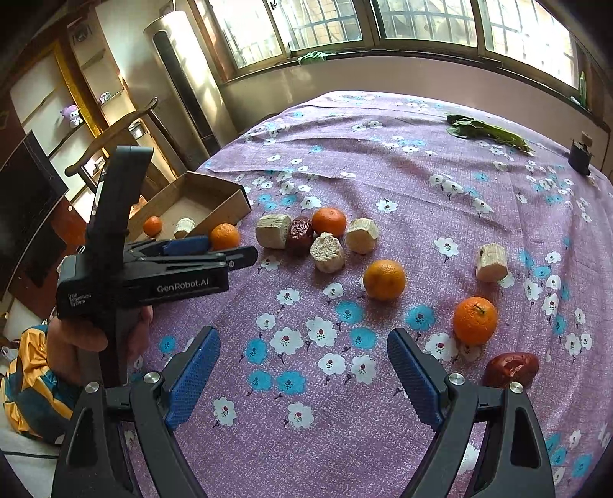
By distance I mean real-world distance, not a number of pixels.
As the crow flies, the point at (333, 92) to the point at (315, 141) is 40.3 cm.
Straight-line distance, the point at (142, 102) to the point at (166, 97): 21.8 cm.
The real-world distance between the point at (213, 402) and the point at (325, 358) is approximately 10.3 cm.
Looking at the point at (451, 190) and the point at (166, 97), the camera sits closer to the point at (451, 190).
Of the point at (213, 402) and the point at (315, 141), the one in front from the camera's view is the point at (213, 402).
